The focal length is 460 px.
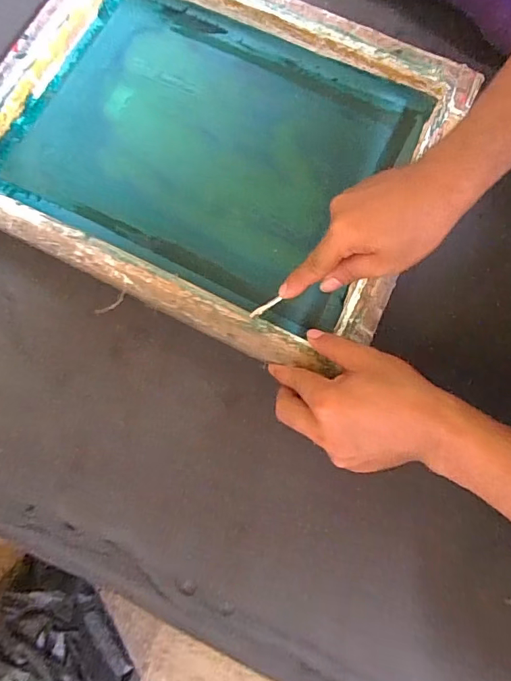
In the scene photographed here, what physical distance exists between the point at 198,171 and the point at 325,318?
0.206 meters

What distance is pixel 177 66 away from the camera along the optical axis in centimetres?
47.3

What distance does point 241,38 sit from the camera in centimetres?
46.9

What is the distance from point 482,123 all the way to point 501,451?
22.8cm

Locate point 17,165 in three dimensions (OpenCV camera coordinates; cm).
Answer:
(-24.9, -18.7, 47.3)

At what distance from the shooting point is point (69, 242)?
43.3 centimetres

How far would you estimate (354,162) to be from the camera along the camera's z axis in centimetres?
46.1

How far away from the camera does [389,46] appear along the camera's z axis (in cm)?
42.6

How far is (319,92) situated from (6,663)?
1.833 feet

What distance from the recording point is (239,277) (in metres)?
0.460

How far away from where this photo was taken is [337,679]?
0.423 m

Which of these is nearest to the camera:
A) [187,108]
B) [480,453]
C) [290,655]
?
[480,453]

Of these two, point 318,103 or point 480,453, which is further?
point 318,103

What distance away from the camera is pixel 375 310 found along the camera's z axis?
0.418 metres

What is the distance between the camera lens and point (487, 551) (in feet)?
1.399

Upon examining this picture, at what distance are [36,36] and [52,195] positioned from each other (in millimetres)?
172

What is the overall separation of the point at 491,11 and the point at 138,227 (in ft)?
1.444

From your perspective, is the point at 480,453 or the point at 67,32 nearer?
the point at 480,453

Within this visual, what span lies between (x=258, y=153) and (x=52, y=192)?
0.218 metres

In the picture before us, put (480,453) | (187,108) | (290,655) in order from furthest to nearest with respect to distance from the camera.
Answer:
(187,108) > (290,655) > (480,453)

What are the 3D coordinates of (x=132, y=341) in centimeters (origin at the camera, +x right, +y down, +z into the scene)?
(-11.5, -0.4, 45.3)

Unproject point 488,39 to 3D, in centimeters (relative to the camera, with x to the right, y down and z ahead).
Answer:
(25.8, -33.2, 44.0)
